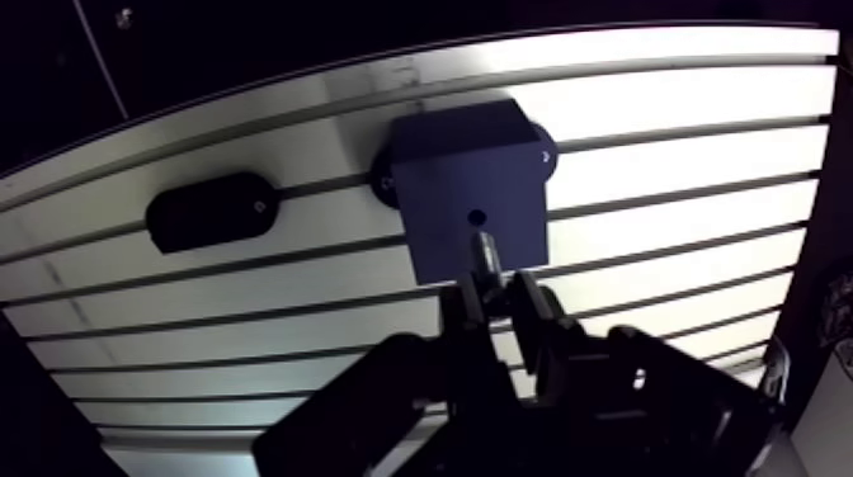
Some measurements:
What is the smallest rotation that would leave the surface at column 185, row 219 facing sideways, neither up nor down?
roughly 69 degrees
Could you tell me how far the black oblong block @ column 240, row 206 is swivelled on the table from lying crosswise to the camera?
roughly 9 degrees
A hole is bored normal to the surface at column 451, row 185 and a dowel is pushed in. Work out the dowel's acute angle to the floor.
roughly 89 degrees
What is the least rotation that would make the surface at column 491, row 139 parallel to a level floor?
roughly 88 degrees
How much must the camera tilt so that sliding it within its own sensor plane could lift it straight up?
roughly 57 degrees
